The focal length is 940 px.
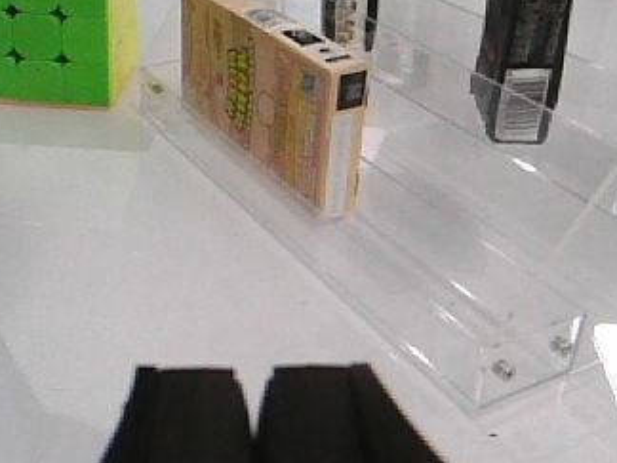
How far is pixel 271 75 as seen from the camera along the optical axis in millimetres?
478

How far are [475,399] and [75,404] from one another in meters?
0.16

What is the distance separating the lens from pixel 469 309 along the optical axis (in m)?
0.43

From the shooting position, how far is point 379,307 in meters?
0.43

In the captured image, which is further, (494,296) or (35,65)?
(35,65)

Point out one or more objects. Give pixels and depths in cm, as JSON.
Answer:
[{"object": "colour cube", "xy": [63, 16], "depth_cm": 54.9}, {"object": "peach box", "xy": [273, 92], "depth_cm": 48.0}, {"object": "tissue", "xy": [524, 35], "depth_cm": 37.7}]

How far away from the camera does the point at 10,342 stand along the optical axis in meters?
0.39

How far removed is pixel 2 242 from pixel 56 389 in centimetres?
11.3

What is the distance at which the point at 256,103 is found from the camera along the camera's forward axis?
499mm

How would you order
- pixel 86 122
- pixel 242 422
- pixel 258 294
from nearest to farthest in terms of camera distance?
pixel 242 422 < pixel 258 294 < pixel 86 122

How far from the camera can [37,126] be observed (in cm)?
55.8

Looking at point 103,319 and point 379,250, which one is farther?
point 379,250

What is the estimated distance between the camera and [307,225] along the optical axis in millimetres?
482

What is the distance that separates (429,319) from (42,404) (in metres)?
0.17

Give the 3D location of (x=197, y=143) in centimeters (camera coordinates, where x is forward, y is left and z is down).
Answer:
(54.9, 6.6, -5.2)

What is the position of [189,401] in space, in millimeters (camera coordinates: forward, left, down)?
(103, 13, 19)

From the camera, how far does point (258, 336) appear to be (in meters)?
0.40

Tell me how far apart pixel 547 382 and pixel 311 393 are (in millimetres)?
307
